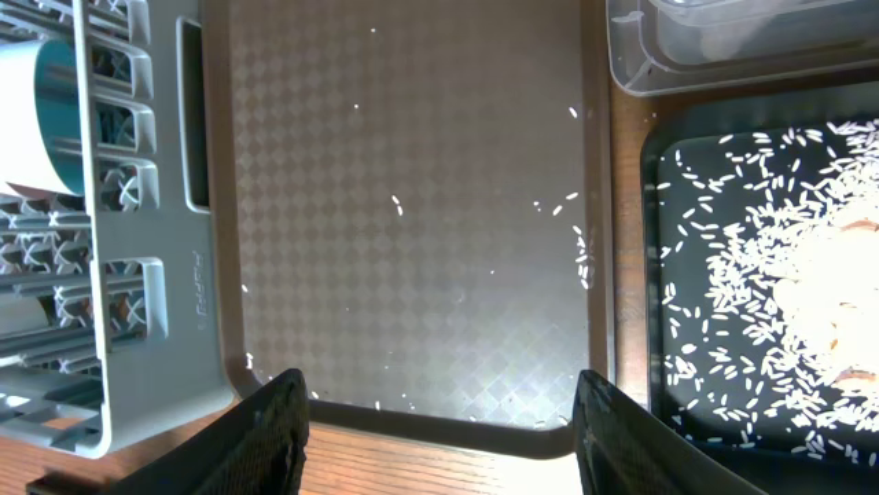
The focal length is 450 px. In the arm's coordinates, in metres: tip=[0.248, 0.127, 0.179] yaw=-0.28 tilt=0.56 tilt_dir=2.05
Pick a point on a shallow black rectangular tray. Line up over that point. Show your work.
Shallow black rectangular tray: at (806, 109)
Where the gripper would land: (559, 294)
Offset right in the picture ~ 0.115 m
Offset up in the picture ~ 0.099 m
Picture right, in the arm's axes = (cos(yaw), sin(yaw)) = (cos(-0.28), sin(-0.28)) = (0.961, -0.276)
Picture up, in the arm's axes = (-sin(yaw), cos(yaw)) = (0.276, 0.961)
Move = offset right * picture right + offset up * picture up = 0.115 * (0.961, -0.276) + 0.099 * (0.276, 0.961) = (0.138, 0.063) m
New position = tip + move = (0.248, 0.127) + (0.138, 0.063) = (0.386, 0.190) m
Distance to move = sqrt(0.138**2 + 0.063**2) = 0.152 m
Lined up already (within 0.02 m)? 0.152 >= 0.02, so no
